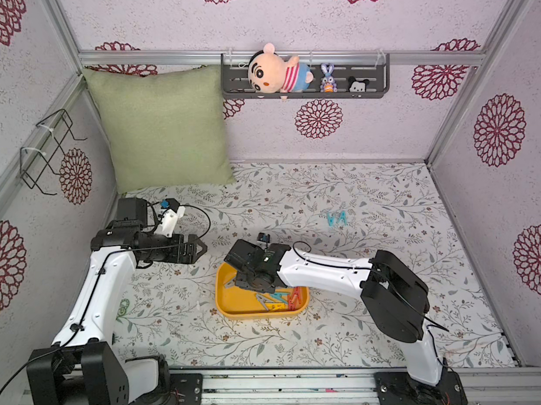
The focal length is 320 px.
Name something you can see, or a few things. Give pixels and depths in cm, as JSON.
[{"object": "cartoon boy plush doll", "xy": [269, 72], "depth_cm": 86.1}, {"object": "small blue rabbit figure", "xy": [328, 83], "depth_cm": 92.1}, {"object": "aluminium base rail", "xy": [399, 386], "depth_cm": 75.5}, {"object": "black white mouse figure", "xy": [355, 85], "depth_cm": 93.7}, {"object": "green cushion", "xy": [167, 129], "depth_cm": 98.5}]
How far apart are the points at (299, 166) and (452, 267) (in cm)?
59.9
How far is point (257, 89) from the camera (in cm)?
90.5
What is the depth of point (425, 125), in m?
1.18
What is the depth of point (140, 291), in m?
0.92
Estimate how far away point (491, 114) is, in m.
0.97
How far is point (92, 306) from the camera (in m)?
0.46
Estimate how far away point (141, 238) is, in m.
0.61
